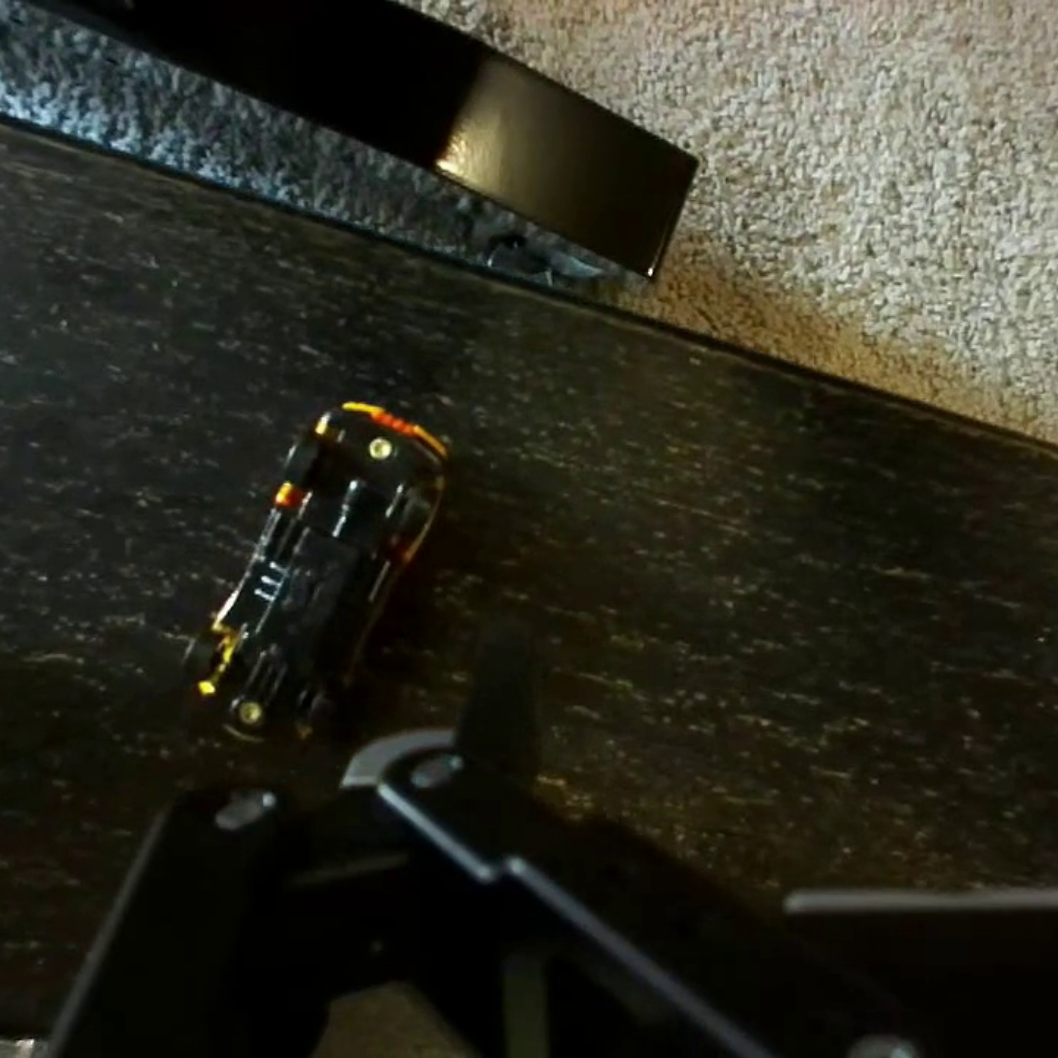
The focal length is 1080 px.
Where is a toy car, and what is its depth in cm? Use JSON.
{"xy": [275, 651], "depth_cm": 22.2}
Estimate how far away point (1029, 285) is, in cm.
72.1
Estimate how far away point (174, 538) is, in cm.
23.5
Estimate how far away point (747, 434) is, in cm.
25.7
